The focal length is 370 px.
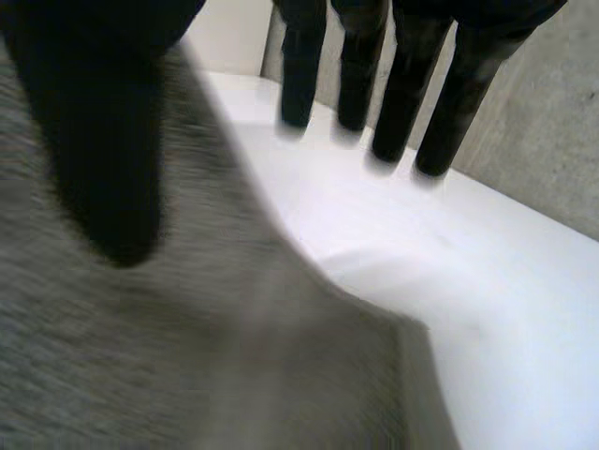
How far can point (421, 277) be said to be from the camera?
0.989 feet

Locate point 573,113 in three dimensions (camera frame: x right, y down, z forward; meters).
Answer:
(0.347, -0.135, 0.457)

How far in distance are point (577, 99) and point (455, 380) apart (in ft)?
1.40

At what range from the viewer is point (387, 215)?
0.39 m

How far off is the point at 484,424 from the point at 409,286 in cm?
11.2

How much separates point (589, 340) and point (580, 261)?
0.514ft

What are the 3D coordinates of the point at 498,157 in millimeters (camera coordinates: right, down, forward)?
(293, -93, 531)

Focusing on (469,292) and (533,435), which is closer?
(533,435)

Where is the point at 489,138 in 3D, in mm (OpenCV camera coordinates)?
(283, -122, 536)

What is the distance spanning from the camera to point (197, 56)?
0.81 meters

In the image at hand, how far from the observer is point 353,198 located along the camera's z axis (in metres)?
0.41

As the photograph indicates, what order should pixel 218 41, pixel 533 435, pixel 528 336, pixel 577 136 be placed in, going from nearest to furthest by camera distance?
1. pixel 533 435
2. pixel 528 336
3. pixel 577 136
4. pixel 218 41

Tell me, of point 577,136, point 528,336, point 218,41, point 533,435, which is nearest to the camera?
point 533,435

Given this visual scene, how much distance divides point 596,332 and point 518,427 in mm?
154

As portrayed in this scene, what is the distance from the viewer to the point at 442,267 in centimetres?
32.1

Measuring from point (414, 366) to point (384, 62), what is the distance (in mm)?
577

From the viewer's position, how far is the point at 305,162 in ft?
1.57

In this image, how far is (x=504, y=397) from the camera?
0.21 meters

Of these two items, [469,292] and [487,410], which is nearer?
[487,410]

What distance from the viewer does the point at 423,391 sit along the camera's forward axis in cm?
19.9

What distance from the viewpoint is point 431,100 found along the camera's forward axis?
596 mm

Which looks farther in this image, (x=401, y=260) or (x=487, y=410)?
(x=401, y=260)

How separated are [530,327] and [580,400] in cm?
6.2
